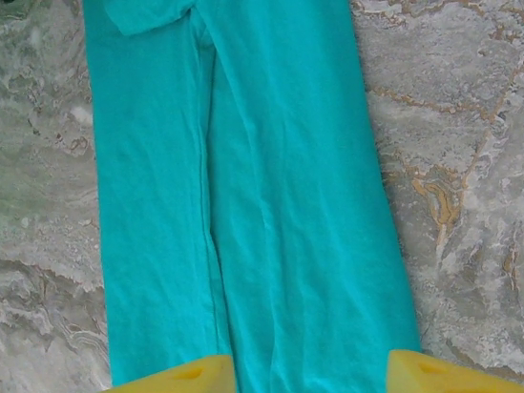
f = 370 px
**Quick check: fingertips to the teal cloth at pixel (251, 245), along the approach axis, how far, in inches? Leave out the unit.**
5.2

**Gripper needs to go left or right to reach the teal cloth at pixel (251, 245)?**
left

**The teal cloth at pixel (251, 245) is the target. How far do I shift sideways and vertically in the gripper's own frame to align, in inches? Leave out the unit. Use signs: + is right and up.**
[-1.3, -1.3]

